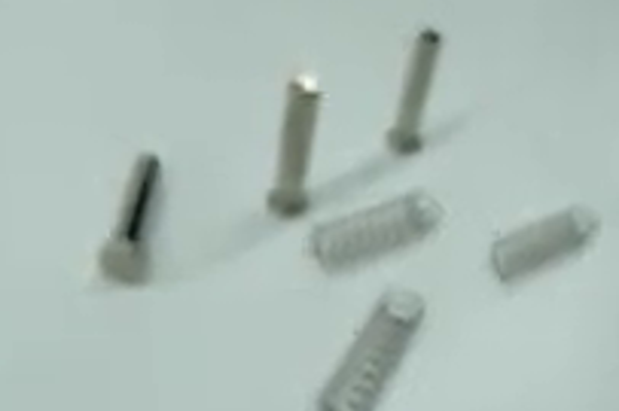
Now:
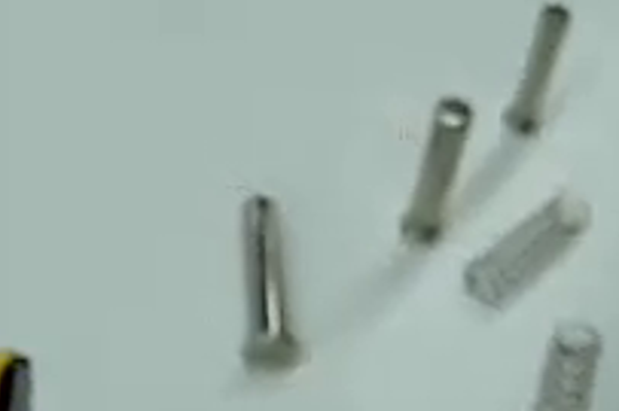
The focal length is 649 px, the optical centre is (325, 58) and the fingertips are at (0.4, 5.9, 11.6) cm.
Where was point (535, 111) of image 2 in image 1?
[418, 132]
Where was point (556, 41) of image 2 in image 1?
[431, 64]
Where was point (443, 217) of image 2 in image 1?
[307, 199]
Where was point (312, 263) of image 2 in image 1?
[181, 212]
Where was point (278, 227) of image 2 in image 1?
[161, 181]
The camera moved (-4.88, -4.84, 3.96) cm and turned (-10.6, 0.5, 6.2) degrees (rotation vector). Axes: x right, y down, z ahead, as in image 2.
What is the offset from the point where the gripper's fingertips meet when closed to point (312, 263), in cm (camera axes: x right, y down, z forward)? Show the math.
Same point in image 1: (181, 212)
Lens distortion: small
Corrected for the turn = (181, 212) rotated by (10.6, -0.5, -6.2) degrees = (190, 104)
Disparity in y = 104 - 263 = -159 px
Pixels from centre = 104 - 58 = 46 px
Depth = (focal length * move down - pixels from centre * move ahead) / disparity = (649 * (-4.84) - 46 * 3.96) / (-159) = (-3141.16 - 182.16) / (-159) = -3323.32 / (-159) = 20.9 cm
Right of the camera: about -0.4 cm
Down from the camera: about 6.9 cm
Offset = (right, down, depth) - fingertips = (-0.4, 6.9, 20.9) - (0.4, 5.9, 11.6) = (-0.8, 1.0, 9.3) cm
Would the fingertips close on that exact spot? no
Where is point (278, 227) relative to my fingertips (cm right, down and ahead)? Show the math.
Same point in image 1: (161, 181)
Lens distortion: small
Corrected for the turn = (161, 181) rotated by (10.6, -0.5, -6.2) degrees = (166, 77)
Disparity in y = 77 - 227 = -150 px
Pixels from centre = 77 - 58 = 19 px
Depth = (focal length * move down - pixels from centre * move ahead) / disparity = (649 * (-4.84) - 19 * 3.96) / (-150) = (-3141.16 - 75.24) / (-150) = -3216.4 / (-150) = 21.4 cm
Right of the camera = (x - centre x) * depth / focal length = (278 - 325) * 21.4 / 649 = -1.5 cm
Down from the camera = (y - centre y) * depth / focal length = (227 - 58) * 21.4 / 649 = 5.6 cm
Offset = (right, down, depth) - fingertips = (-1.5, 5.6, 21.4) - (0.4, 5.9, 11.6) = (-1.9, -0.3, 9.8) cm
Would the fingertips close on that exact spot? no
